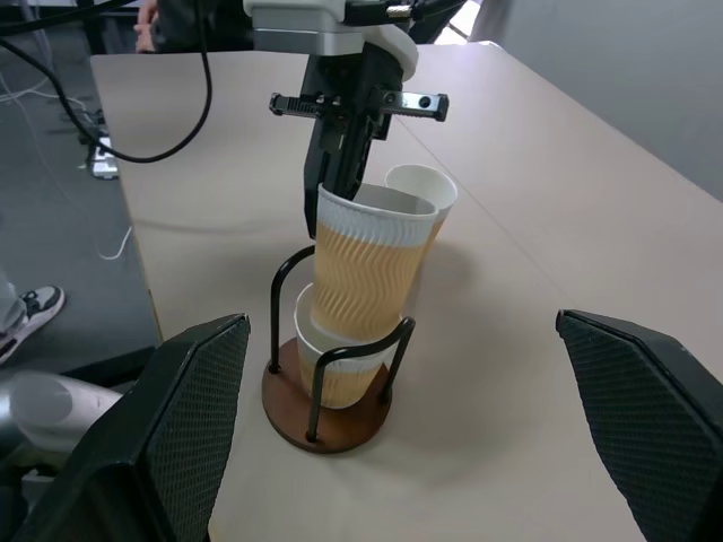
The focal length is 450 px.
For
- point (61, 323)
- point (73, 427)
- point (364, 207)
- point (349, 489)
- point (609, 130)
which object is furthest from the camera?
point (61, 323)

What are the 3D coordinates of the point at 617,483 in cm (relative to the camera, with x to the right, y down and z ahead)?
(4.9, 3.9, 8.2)

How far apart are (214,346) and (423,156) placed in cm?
57.1

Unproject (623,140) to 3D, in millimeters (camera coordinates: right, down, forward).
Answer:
(473, -234, 784)

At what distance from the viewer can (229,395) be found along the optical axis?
0.298 feet

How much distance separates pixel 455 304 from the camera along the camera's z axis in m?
0.444

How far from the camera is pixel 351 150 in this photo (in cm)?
25.8

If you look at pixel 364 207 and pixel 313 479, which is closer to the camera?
pixel 364 207

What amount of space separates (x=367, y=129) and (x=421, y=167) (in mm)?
194

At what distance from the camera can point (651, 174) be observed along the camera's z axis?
0.711m

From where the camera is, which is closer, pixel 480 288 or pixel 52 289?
pixel 480 288

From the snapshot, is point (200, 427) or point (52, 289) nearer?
point (200, 427)

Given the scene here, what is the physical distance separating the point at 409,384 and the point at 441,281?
12.8 centimetres

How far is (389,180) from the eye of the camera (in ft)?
1.446

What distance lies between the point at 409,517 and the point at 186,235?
0.324 meters

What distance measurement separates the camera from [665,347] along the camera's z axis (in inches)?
2.97

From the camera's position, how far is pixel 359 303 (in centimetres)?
25.7

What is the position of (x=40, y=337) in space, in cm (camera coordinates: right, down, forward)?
(-84.8, 17.4, 117.8)

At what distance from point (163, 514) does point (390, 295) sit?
0.662ft

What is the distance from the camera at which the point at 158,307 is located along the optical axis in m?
0.385

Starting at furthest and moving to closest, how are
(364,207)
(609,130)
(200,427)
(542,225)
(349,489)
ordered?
(609,130), (542,225), (349,489), (364,207), (200,427)

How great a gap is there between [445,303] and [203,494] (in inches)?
15.22

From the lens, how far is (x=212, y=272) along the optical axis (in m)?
0.420
